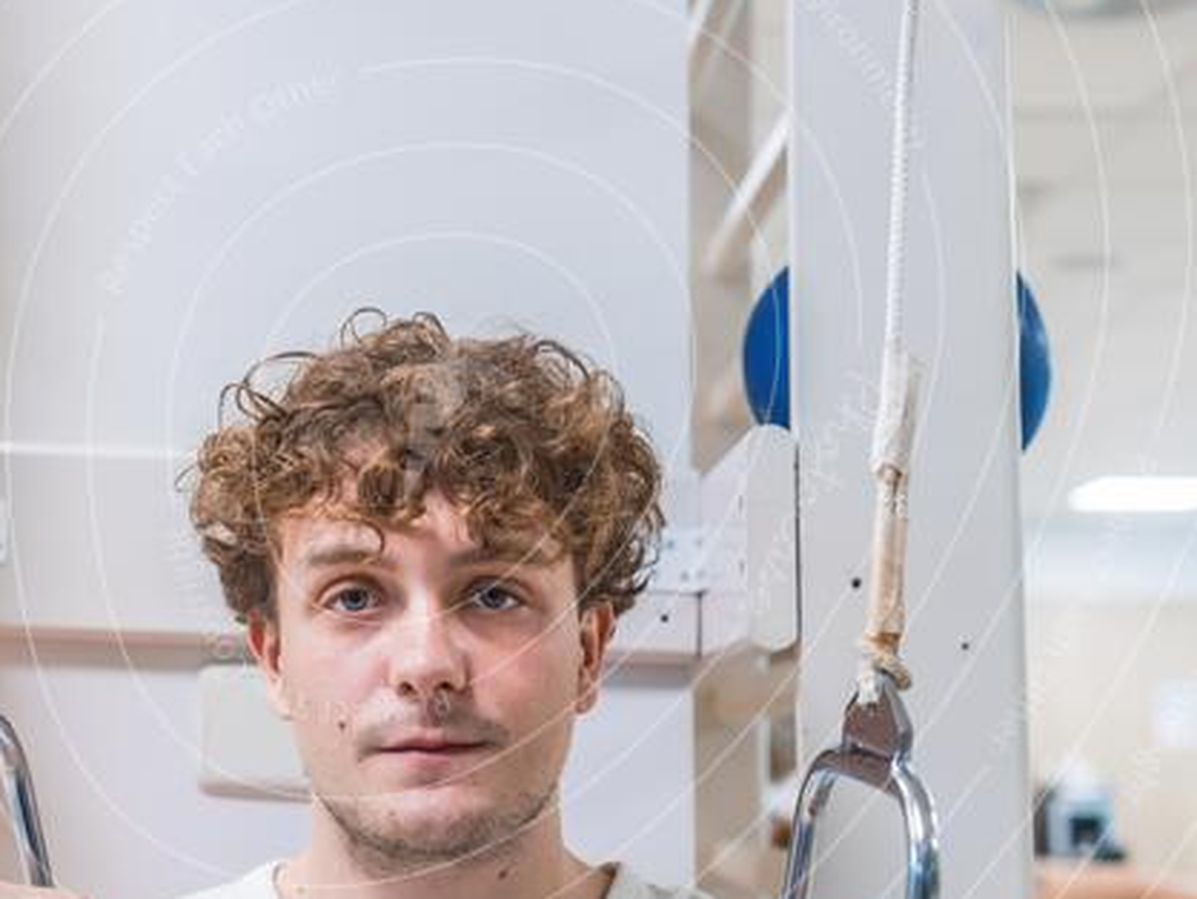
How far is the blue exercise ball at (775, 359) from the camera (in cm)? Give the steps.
Edges: (741, 357), (1053, 365)
Physical size: about 12.5 cm
Apparent size = sqrt((1053 - 741)^2 + (365 - 357)^2) = 312 px
Focal length: about 2110 px
Depth = focal length * physical size / apparent size = 2110 * 12.5 / 312 = 84.5 cm
